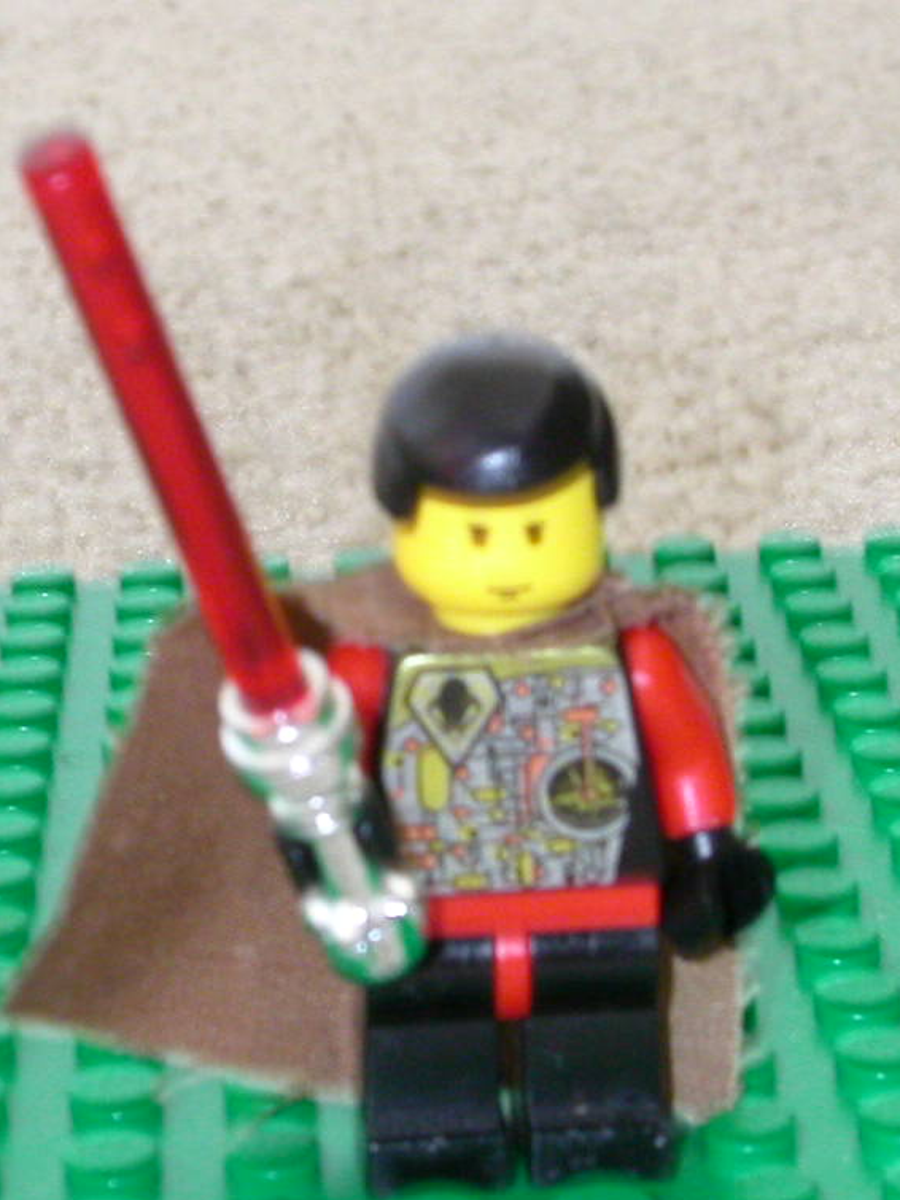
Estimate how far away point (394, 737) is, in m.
0.179
